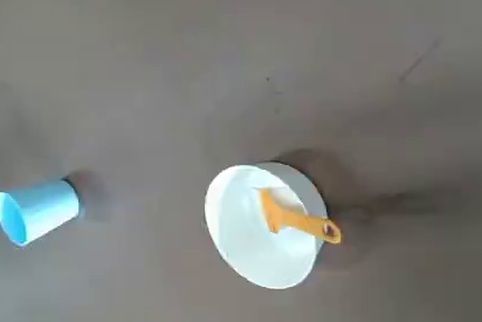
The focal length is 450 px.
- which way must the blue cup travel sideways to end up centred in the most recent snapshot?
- right
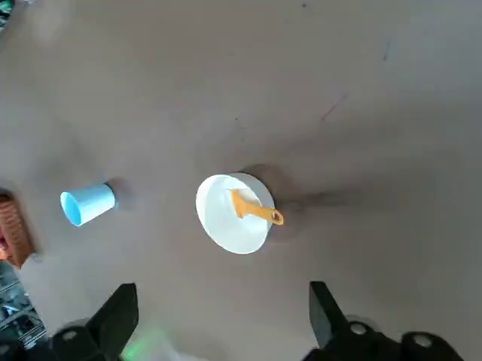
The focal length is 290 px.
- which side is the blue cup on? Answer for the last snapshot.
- left
